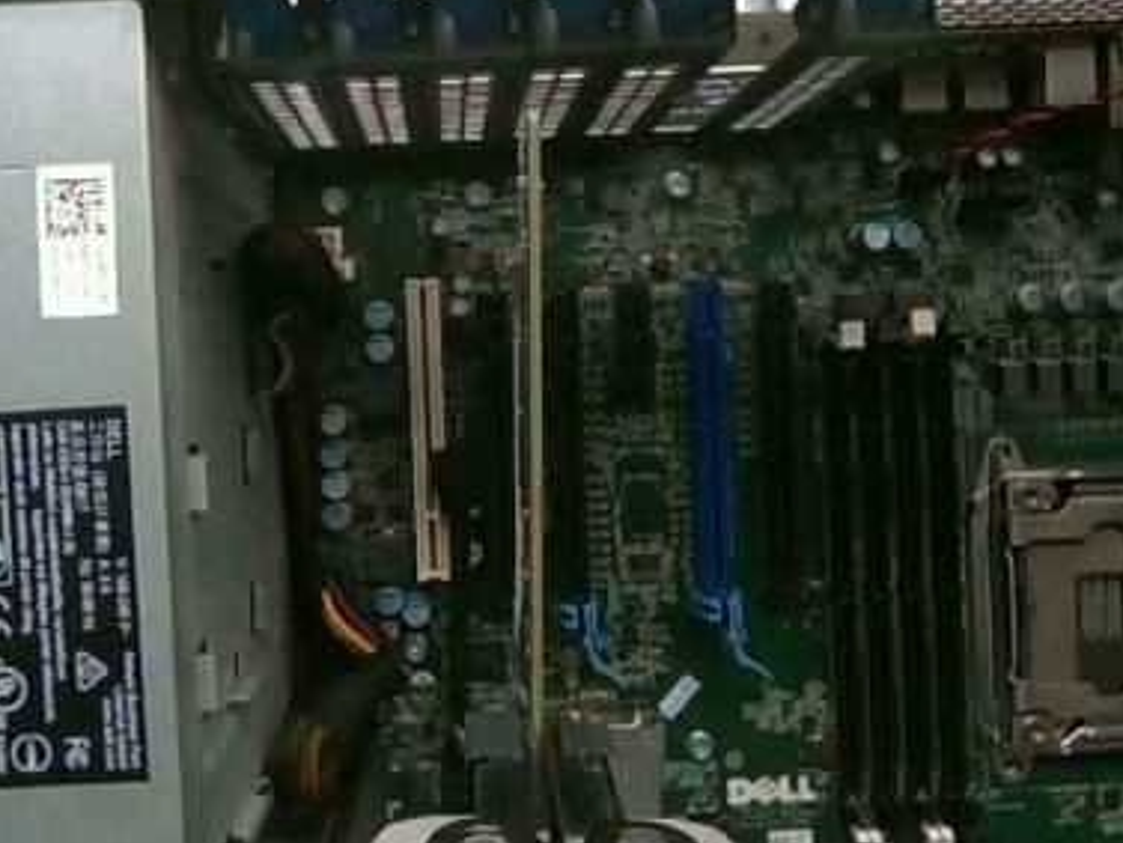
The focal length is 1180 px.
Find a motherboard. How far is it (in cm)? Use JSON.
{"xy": [972, 445], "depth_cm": 34.4}
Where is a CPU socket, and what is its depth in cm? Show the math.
Location: (1103, 624)
Opposite edges: (1096, 470), (1109, 752)
Apparent span = sqrt((1109 - 1096)**2 + (752 - 470)**2) = 282 px
Actual span ~ 8.3 cm
Distance = focal length * actual span / apparent span = 1180 * 8.3 / 282 = 34.7 cm
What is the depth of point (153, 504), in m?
0.20
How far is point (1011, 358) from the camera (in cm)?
34.3
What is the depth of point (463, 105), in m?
0.28
